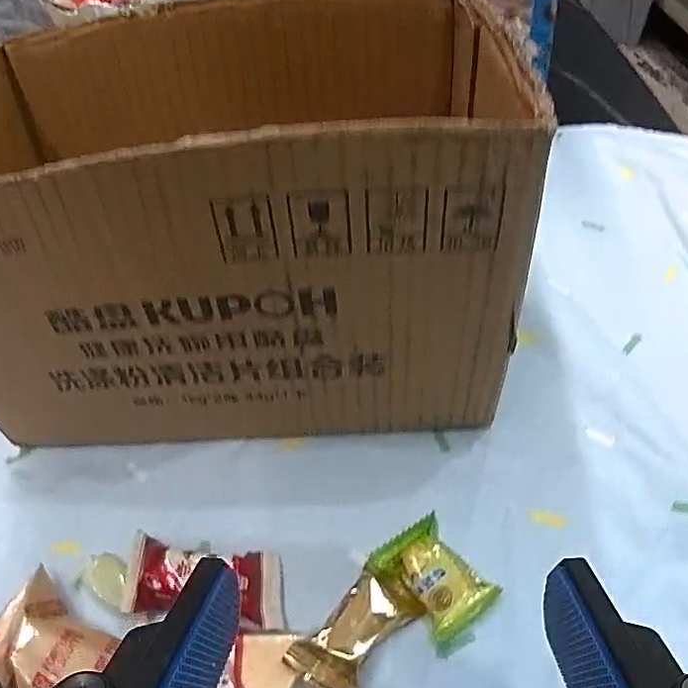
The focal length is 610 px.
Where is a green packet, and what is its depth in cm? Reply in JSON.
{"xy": [413, 560], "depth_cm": 22.4}
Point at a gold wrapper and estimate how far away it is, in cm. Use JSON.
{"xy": [374, 610], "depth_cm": 21.5}
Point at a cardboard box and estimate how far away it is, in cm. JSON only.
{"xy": [264, 212], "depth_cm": 16.1}
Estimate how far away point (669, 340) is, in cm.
29.9
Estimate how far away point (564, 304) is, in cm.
31.1
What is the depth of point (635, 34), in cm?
138.6
